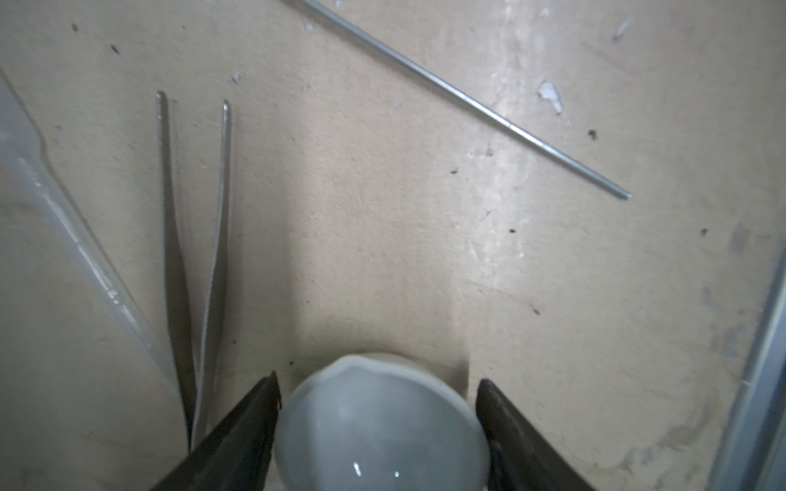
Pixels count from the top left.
Which arrow key, left or right, moves a cursor on this image from the long thin rod at (x=620, y=191) toward the metal tweezers at (x=195, y=377)? Answer in JSON. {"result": "left"}
To widen the gap between the metal tweezers at (x=195, y=377) and the long thin rod at (x=620, y=191) by moving only the metal tweezers at (x=195, y=377), should it be shoved right or left in the image? Answer in JSON. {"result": "left"}
